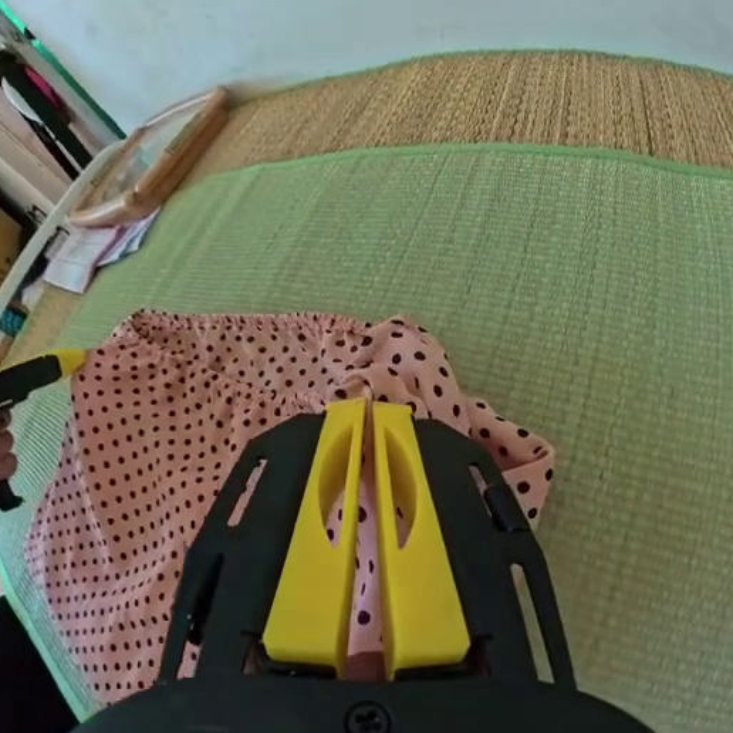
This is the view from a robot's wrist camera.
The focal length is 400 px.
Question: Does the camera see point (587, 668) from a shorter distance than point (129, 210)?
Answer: yes

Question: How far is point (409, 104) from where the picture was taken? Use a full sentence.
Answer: In camera coordinates, point (409, 104) has a depth of 21 inches.

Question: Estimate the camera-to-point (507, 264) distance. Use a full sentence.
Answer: In this image, the depth of point (507, 264) is roughly 13 inches.

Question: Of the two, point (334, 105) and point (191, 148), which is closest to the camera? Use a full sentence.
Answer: Between point (334, 105) and point (191, 148), the lens is nearest to point (334, 105).

